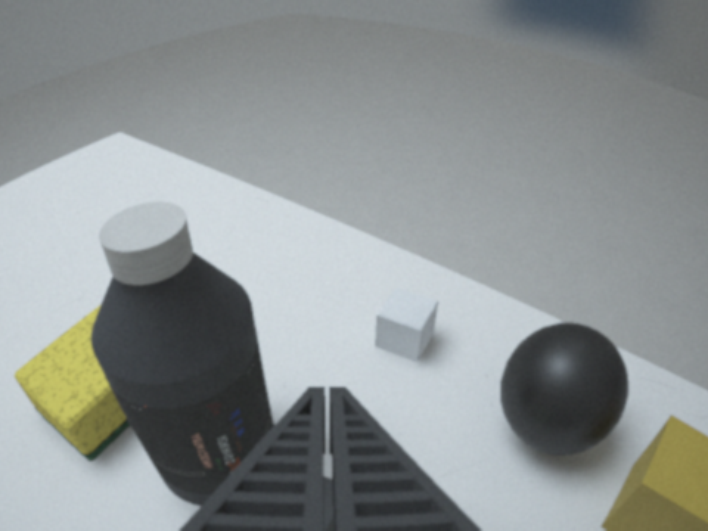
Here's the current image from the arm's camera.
farther of the block at (x=677, y=484) and the sponge at (x=74, y=391): the sponge
dist the bottle at (x=179, y=351) to the sponge at (x=74, y=391): 11.3 cm
distance from camera to the bottle at (x=179, y=351): 15.0 cm
point-to-point distance the ball at (x=564, y=388)–the block at (x=677, y=484): 7.0 cm
distance the point at (x=132, y=491) to the cube at (x=406, y=323): 17.2 cm
the cube at (x=406, y=323) distance from lens: 27.0 cm
true distance the point at (x=419, y=221) to the point at (x=337, y=186): 36.8 cm
true distance the point at (x=263, y=307) to the point at (x=571, y=471): 21.4 cm
